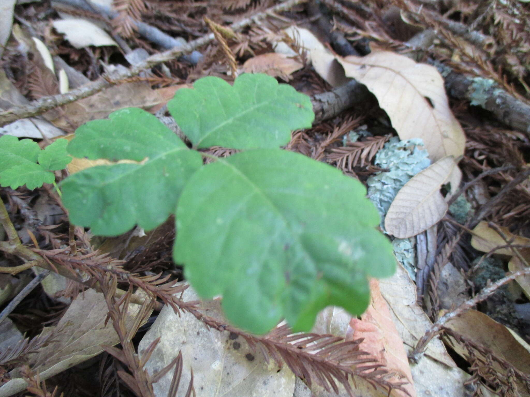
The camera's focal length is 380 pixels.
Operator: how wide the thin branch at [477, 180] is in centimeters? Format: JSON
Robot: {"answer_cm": 0.2}
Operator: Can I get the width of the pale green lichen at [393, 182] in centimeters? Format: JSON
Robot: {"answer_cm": 2.6}
